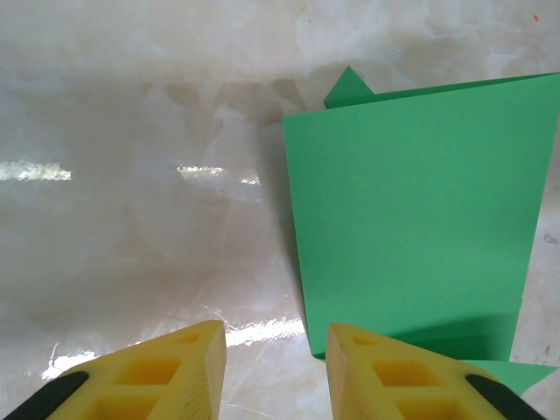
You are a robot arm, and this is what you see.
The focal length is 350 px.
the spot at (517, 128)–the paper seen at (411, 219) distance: 4.5 cm
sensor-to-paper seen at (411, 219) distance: 12.2 cm
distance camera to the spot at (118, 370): 6.6 cm
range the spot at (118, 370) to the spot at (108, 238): 5.2 cm
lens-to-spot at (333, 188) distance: 11.2 cm
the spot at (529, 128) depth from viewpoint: 11.4 cm
